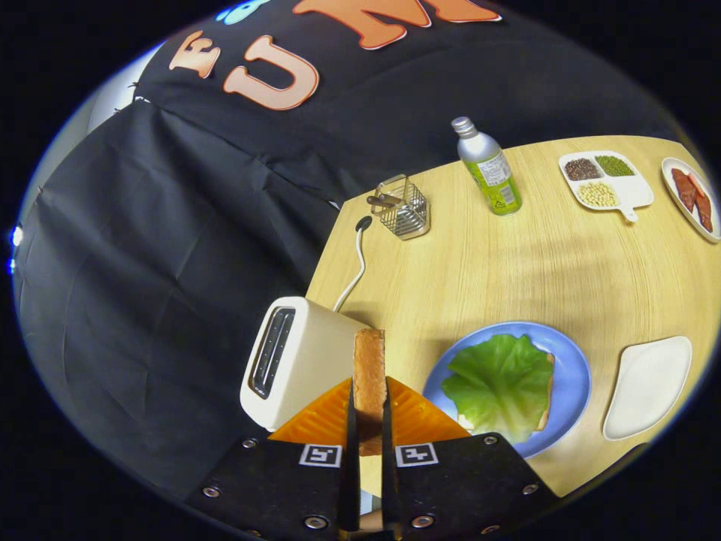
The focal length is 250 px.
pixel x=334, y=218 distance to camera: 42in
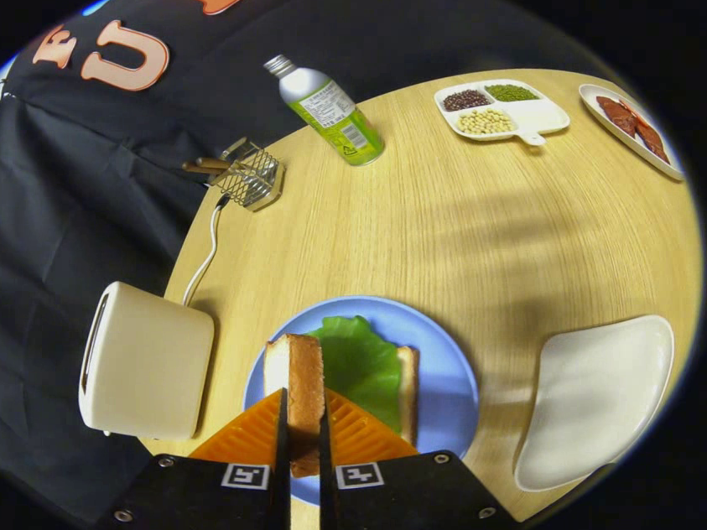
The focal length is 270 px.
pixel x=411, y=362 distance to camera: 7in
